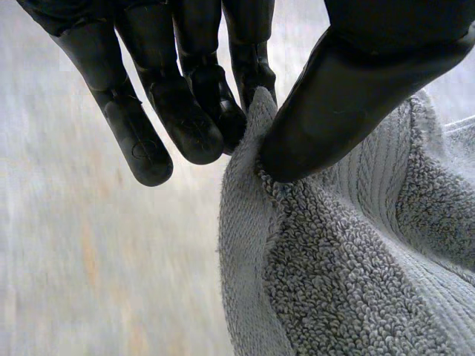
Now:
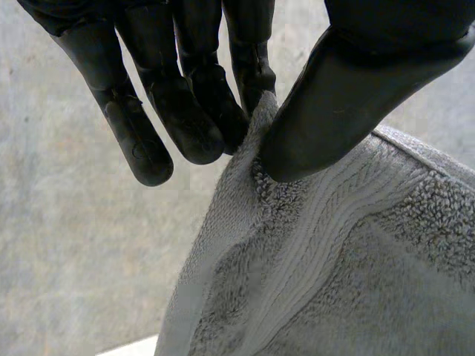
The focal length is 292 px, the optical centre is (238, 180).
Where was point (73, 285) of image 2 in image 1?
out of view
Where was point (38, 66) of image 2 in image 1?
[51, 287]
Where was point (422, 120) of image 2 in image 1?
out of view
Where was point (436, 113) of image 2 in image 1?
out of view
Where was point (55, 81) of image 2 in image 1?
[70, 303]
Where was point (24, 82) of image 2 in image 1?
[32, 314]
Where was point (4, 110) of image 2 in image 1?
out of view
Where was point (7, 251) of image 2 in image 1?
out of view
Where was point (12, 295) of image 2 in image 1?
out of view
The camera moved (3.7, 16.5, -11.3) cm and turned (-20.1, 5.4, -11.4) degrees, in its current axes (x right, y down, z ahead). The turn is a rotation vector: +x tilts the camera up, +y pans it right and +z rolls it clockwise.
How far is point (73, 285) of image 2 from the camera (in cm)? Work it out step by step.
Match in image 1: out of view, so can't triangulate
Estimated depth: about 55.1 cm
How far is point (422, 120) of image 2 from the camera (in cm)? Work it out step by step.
Match in image 1: out of view, so can't triangulate
Estimated depth: about 86.7 cm
